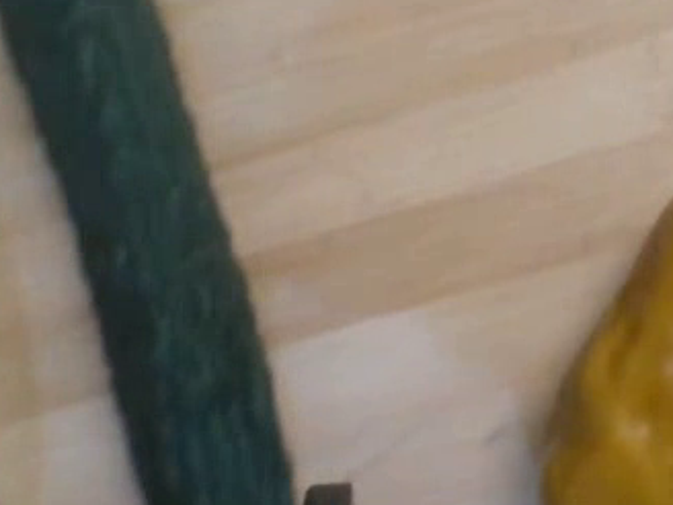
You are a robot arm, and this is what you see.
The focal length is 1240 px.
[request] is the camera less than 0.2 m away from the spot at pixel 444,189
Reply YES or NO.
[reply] NO.
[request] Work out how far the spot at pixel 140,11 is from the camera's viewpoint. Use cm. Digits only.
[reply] 30.1
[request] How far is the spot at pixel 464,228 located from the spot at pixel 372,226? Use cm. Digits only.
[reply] 2.2
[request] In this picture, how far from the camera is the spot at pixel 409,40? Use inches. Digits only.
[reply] 11.8
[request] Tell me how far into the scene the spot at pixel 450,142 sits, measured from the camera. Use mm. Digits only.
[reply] 294
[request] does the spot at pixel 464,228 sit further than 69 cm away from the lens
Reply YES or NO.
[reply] NO.
